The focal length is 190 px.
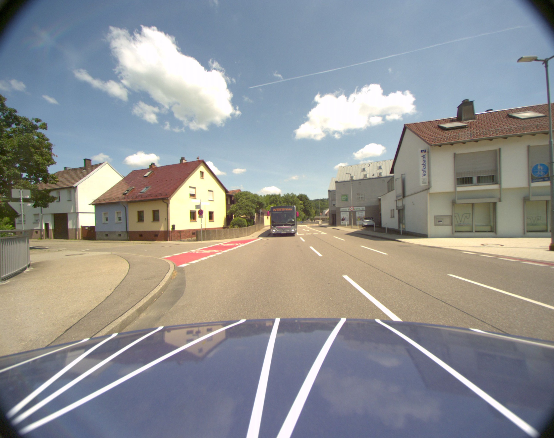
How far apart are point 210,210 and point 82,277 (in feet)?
63.3

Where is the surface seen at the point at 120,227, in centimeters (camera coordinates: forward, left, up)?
(2189, 1773, -74)

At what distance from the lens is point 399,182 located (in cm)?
1901

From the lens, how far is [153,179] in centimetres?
2311

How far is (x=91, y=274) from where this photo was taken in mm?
6180

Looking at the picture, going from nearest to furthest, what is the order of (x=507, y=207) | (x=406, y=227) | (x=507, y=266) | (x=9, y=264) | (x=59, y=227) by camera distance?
(x=9, y=264) → (x=507, y=266) → (x=507, y=207) → (x=406, y=227) → (x=59, y=227)

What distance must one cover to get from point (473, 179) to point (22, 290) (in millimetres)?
20205

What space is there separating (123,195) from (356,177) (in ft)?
116

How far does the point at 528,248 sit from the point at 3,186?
96.6ft

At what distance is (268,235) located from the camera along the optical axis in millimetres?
20442

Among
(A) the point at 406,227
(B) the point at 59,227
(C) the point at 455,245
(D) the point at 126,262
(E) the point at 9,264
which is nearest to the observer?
(E) the point at 9,264

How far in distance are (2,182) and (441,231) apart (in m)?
30.4

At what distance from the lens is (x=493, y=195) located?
39.5 ft

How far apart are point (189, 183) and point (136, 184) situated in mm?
7719

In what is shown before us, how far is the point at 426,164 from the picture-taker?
1292 centimetres

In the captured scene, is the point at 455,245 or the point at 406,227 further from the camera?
the point at 406,227

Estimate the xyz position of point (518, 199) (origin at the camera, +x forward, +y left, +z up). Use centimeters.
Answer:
(1171, -1448, 134)

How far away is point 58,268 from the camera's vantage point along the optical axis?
7.18m

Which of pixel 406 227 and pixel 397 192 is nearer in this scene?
pixel 406 227

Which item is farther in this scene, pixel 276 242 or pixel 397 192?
pixel 397 192

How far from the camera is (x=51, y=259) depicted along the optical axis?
9.79m

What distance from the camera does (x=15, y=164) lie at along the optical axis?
1213cm

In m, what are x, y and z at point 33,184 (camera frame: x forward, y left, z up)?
(13.46, 16.92, 2.51)
